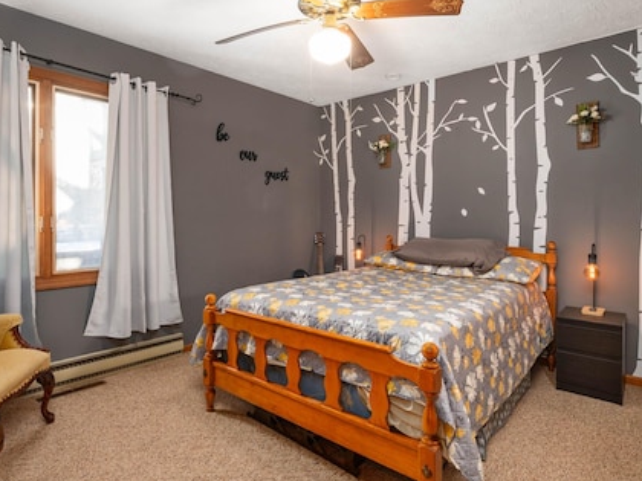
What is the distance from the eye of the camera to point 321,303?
92.7 inches

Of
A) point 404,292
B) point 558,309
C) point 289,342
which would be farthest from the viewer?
point 558,309

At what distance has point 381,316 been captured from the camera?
2.07 meters

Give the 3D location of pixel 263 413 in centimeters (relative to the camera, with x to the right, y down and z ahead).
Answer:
(-36, 108, 266)

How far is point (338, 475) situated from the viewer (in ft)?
6.77

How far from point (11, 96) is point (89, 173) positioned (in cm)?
71

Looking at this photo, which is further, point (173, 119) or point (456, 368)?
point (173, 119)

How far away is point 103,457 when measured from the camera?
7.29ft

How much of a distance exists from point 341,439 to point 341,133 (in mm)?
3614

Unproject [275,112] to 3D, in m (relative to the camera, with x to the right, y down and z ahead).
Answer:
(-0.50, -1.46, 4.55)

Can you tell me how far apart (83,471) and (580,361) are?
121 inches

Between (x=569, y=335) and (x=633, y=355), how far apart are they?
0.65 metres

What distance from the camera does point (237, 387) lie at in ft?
8.28

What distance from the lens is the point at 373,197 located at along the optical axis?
15.1ft

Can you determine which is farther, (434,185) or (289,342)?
(434,185)

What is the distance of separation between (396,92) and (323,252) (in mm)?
2062

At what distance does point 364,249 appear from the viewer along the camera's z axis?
469 cm

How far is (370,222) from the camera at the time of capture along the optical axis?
15.2ft

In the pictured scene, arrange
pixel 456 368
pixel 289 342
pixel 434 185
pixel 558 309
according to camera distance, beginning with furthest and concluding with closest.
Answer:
pixel 434 185, pixel 558 309, pixel 289 342, pixel 456 368

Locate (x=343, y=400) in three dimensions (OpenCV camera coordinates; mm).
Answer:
(111, 780, 2061)

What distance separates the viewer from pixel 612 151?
3101 millimetres

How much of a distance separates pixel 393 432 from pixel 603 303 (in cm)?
235

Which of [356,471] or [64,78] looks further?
[64,78]
